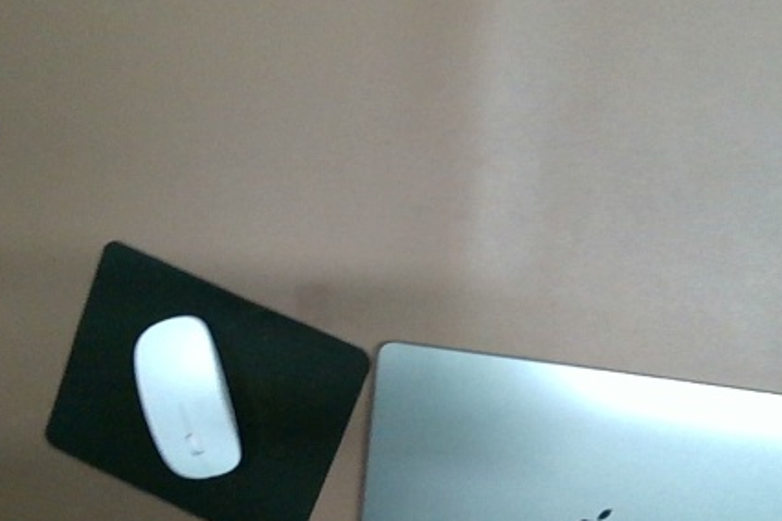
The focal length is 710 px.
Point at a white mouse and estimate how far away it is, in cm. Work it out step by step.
Location: (184, 399)
Endpoints: (163, 319), (205, 477)
Span in pixels = √((205 − 163)² + (477 − 319)²) = 163 px
Physical span ≈ 11.1 cm
Depth = focal length × physical span ÷ span in pixels = 710 × 11.1 ÷ 163 = 48.3 cm
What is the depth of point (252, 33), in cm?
46.0
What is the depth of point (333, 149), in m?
0.461
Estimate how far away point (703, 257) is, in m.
0.431
